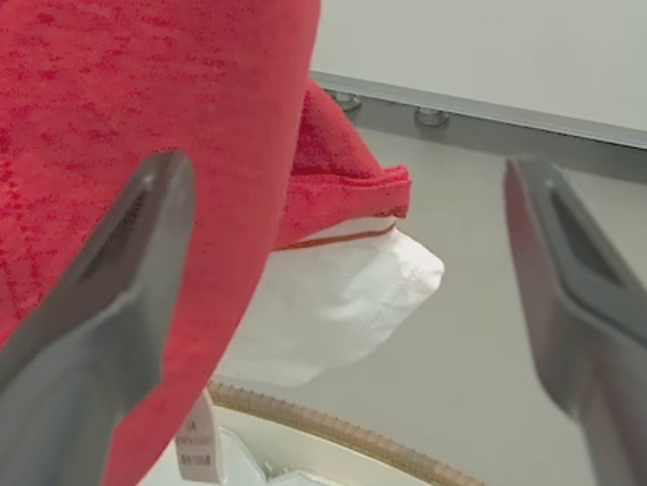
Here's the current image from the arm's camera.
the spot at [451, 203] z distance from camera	0.769 meters
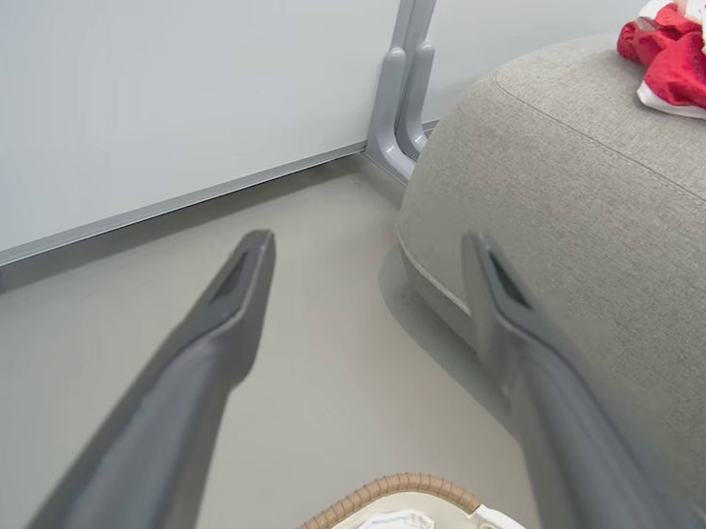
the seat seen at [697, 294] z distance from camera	0.324 meters
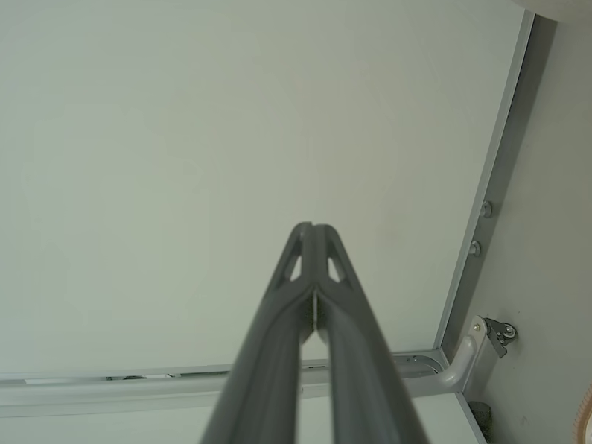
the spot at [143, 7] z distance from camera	0.513 meters
